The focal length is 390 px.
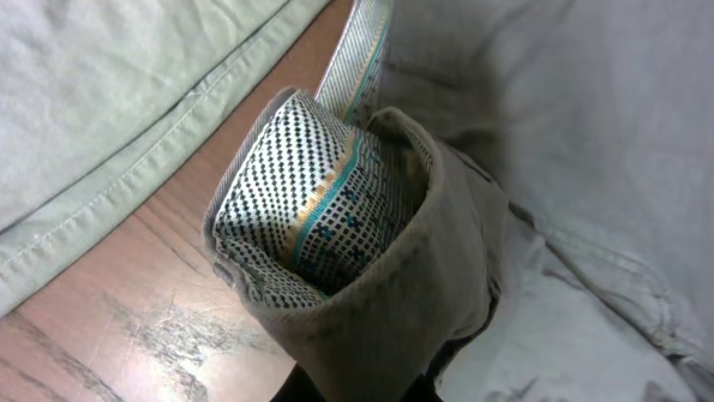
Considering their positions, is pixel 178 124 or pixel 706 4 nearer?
pixel 178 124

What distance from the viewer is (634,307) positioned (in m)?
0.238

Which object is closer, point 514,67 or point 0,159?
point 0,159

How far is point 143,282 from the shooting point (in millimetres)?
206

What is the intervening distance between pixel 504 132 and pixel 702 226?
145 millimetres

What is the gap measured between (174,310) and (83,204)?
7.2 centimetres

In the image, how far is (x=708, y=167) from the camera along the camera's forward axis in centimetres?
25.4

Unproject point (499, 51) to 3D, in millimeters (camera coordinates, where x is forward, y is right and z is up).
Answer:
(243, 90, 94)

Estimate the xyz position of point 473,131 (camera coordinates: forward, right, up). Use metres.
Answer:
(0.240, 0.072, 0.043)

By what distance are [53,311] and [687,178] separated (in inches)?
15.03

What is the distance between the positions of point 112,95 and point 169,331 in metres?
0.128

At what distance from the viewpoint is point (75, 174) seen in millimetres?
198

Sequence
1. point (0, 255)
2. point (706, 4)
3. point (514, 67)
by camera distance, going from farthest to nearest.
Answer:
point (706, 4) → point (514, 67) → point (0, 255)

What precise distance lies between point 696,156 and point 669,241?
0.061 m

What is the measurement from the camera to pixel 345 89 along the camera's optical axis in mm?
223

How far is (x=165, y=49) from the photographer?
0.208m

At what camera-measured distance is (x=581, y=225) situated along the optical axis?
241 millimetres

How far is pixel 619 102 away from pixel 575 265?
0.111 metres

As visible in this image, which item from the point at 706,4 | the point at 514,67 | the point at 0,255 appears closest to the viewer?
the point at 0,255

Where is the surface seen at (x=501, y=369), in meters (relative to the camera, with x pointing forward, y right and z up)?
(0.228, 0.084, -0.098)

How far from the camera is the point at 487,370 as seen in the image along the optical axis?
226mm

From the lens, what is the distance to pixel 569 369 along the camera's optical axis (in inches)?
9.13

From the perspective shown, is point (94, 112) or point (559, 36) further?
point (559, 36)
